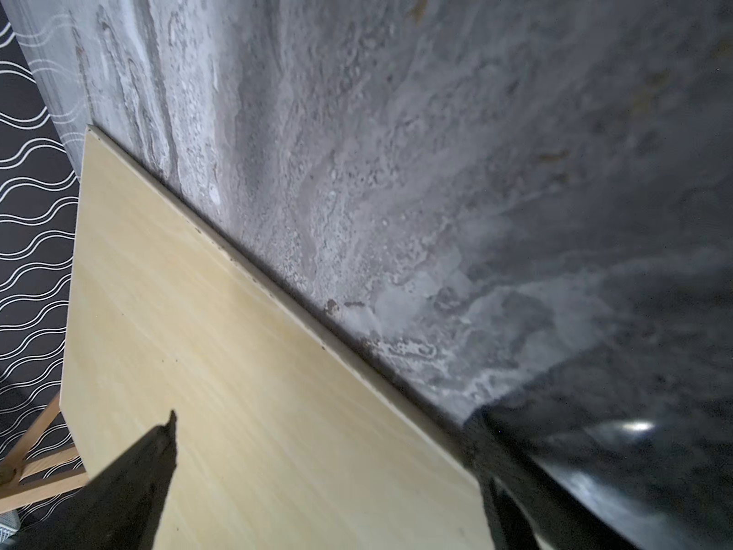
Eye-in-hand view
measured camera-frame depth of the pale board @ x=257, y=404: 5.9 in.
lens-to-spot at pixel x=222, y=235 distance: 5.8 in.
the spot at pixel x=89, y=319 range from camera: 10.6 in.
